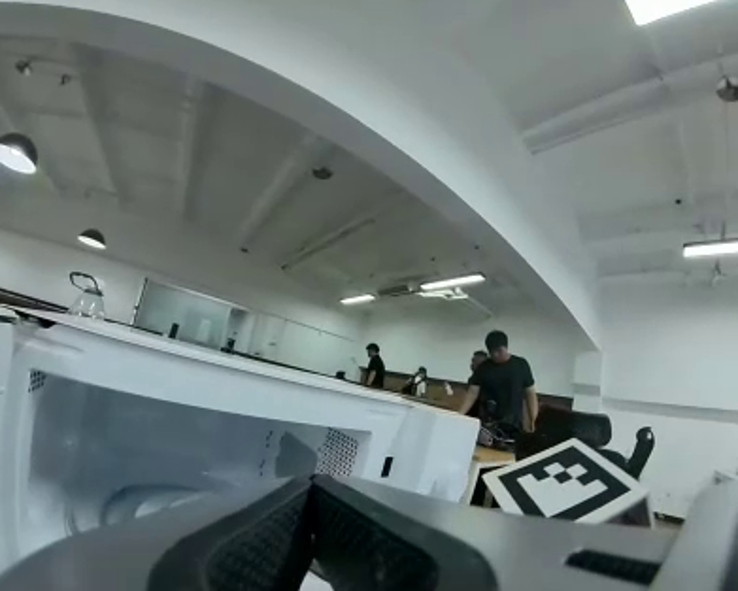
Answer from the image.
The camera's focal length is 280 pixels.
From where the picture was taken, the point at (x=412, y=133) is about 1.48 meters away.
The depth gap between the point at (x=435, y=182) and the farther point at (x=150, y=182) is 1.83 meters.
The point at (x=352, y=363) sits 5.28 meters from the camera.
